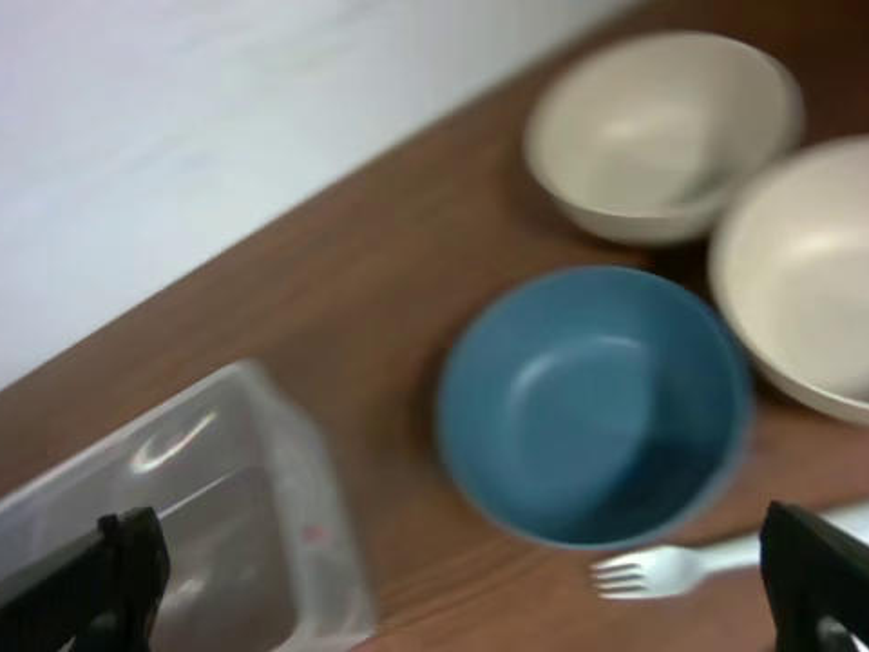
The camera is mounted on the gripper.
### In this image, should the gripper shift left or right to widen the gap between itself and the blue bowl at pixel (594,410)?
1: right
2: left
2

### Which vertical direction in the image takes the gripper toward the white fork at pixel (659,571), down or up?
1: down
2: up
1

### Going from the white fork at pixel (659,571) to the blue bowl at pixel (594,410), what are the camera-frame left/right, up/down and forward/back distances?
1: left: 2.2 cm, up: 8.1 cm, forward: 6.1 cm
2: right: 2.2 cm, up: 8.1 cm, forward: 6.1 cm
3: left: 2.2 cm, down: 8.1 cm, forward: 6.1 cm
4: right: 2.2 cm, down: 8.1 cm, forward: 6.1 cm
1

